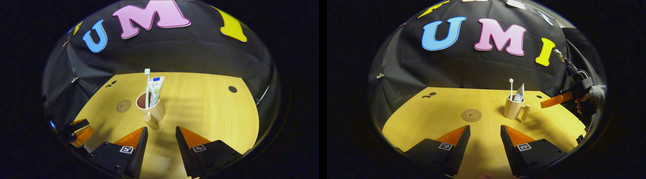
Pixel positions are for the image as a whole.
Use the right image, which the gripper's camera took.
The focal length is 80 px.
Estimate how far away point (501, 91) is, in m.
0.605
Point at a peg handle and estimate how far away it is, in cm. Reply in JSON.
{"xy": [526, 112], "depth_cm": 26.5}
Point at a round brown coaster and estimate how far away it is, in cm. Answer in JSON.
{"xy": [472, 115], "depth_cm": 32.6}
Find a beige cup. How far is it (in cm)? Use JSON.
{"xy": [512, 109], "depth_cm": 29.0}
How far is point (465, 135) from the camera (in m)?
0.108
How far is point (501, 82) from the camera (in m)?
0.595
